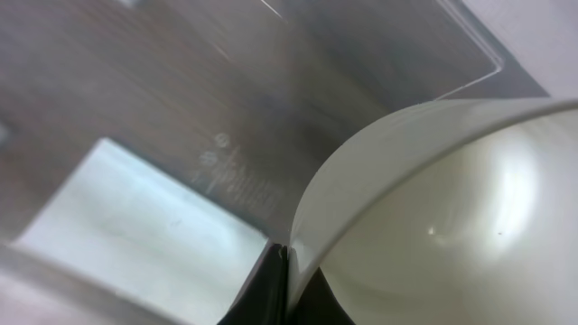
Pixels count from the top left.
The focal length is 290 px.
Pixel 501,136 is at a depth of 12 centimeters.
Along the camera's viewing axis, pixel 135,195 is 18 centimeters out.
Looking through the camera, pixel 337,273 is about 13 centimeters away.
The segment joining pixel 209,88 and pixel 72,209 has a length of 11 centimeters.
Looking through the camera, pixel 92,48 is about 17 centimeters away.
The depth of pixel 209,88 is 20 centimeters.
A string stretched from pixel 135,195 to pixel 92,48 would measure 9 centimeters.
